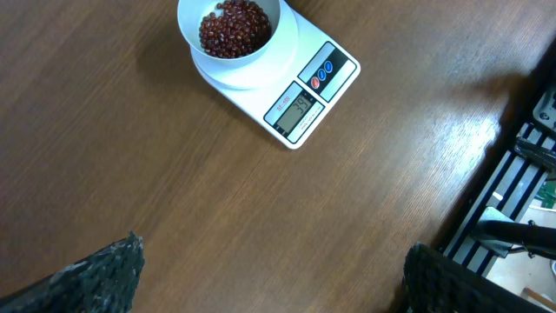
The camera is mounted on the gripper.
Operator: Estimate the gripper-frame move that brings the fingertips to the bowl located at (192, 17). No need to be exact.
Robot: 106 millimeters left, 74 millimeters up and 315 millimeters forward, relative to the hand.
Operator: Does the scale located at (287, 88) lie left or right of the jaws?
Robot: Going by the photo, right.
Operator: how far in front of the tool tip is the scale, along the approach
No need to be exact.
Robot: 308 millimeters.
